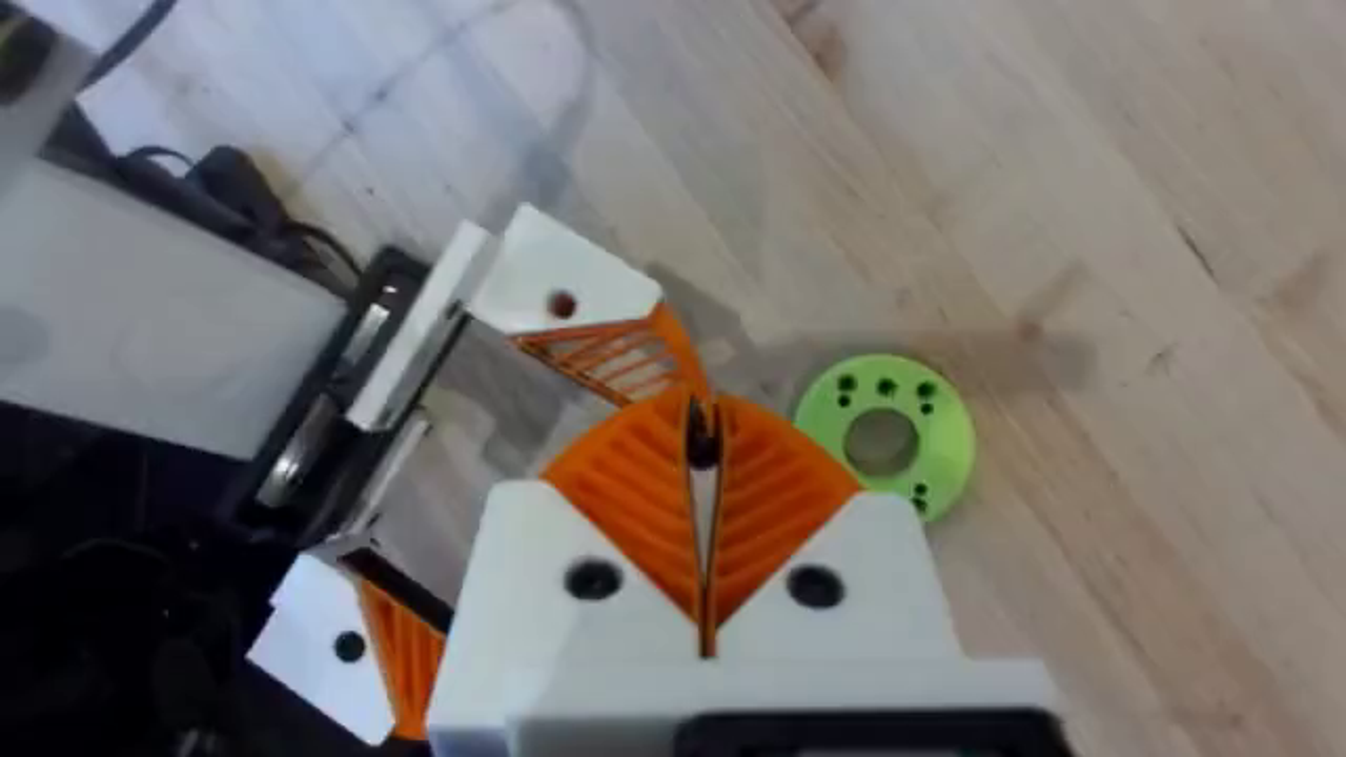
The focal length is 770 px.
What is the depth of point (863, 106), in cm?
38.8
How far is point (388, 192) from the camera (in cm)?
43.0
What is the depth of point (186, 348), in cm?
19.8
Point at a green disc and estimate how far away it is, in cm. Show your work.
Position in the image: (880, 411)
Opposite edges: (831, 368), (964, 484)
Size in pixels = √((964 − 831)² + (484 − 368)²) = 176 px
True size ≈ 8.5 cm
Depth = focal length × true size / size in pixels = 770 × 8.5 / 176 = 37.2 cm
